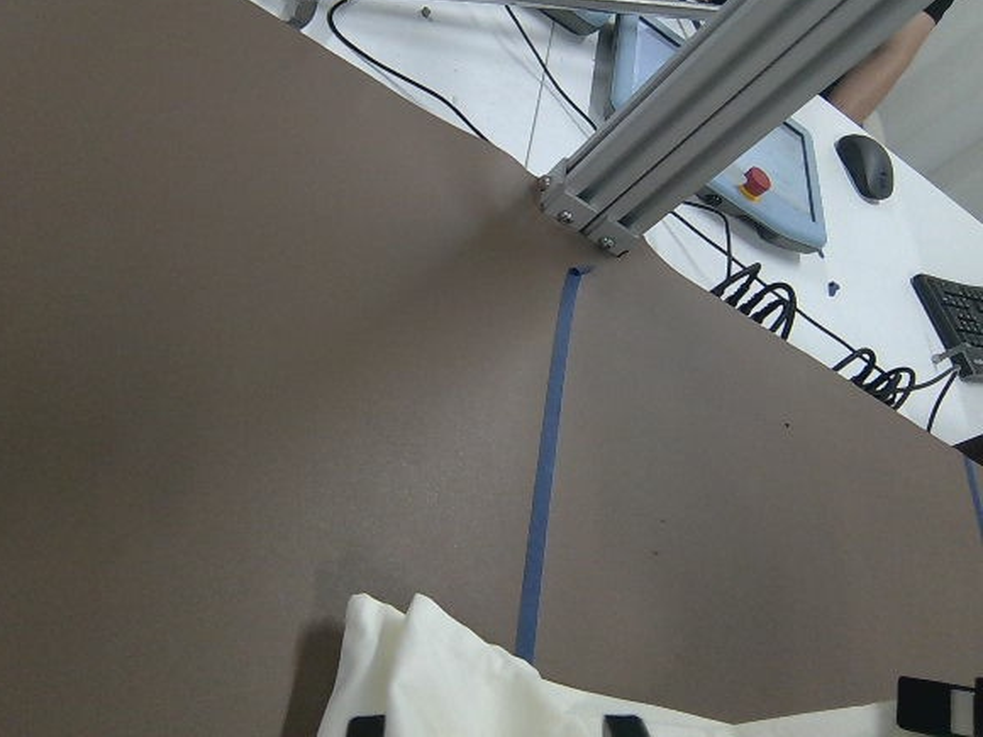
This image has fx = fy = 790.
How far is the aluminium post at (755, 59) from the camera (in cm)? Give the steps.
Real span ≈ 6.5 cm
Endpoints: (717, 13), (797, 109)
Span in pixels = √((797 - 717)² + (109 - 13)²) = 125 px
Depth = focal length · real span / span in pixels = 790 · 6.5 / 125 = 41.1 cm
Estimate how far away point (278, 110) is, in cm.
42.2
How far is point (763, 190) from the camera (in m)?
0.81
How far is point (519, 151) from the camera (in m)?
0.71
